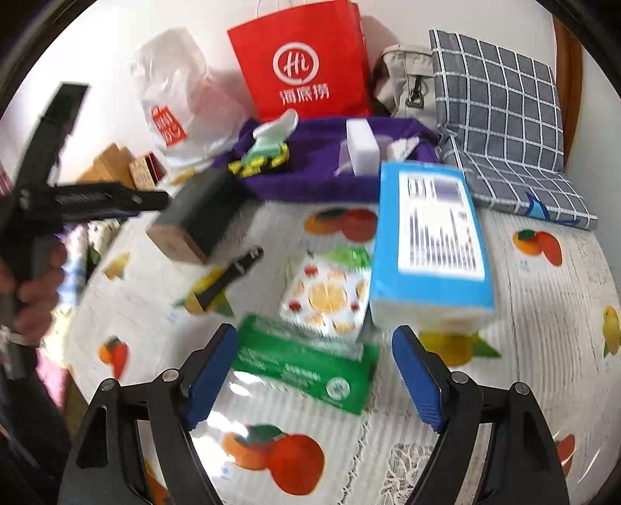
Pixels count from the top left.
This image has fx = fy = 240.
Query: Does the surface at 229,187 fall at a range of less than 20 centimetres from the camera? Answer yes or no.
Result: no
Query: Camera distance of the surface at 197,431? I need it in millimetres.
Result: ~154 millimetres
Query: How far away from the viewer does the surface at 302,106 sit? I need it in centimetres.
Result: ~38.4 centimetres
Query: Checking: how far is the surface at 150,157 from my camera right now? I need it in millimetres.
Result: ~682 millimetres
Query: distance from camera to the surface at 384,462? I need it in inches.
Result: ~4.8 inches
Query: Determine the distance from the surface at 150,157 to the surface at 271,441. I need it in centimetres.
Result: ~96.4 centimetres
